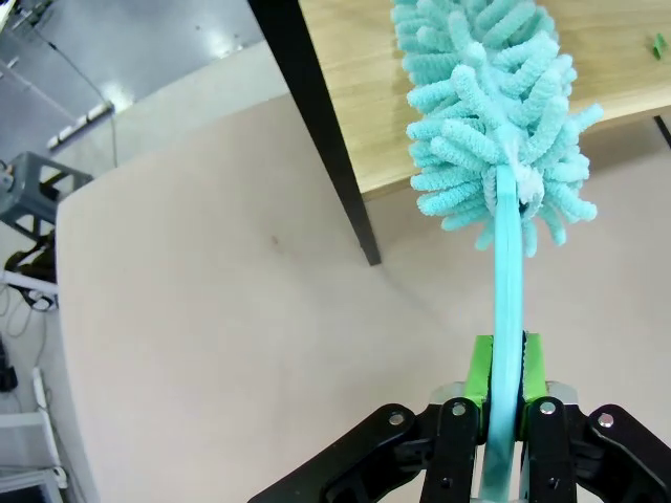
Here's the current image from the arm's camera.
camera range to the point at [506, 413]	0.112 m
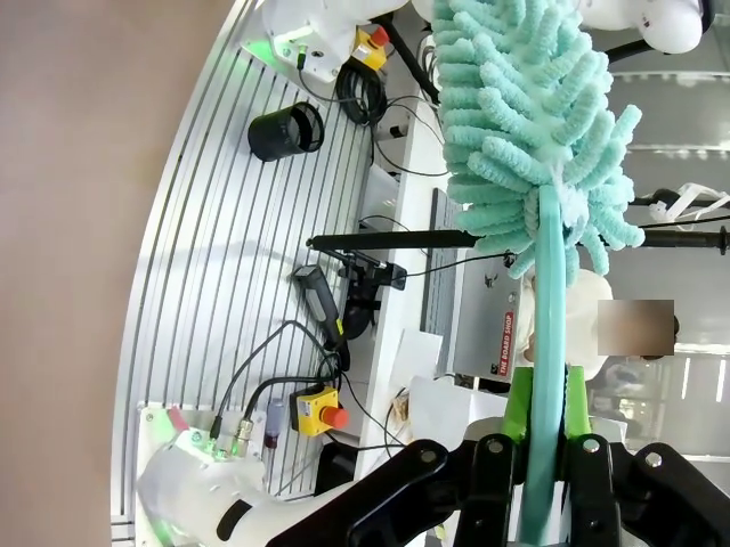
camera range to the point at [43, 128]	0.284 m
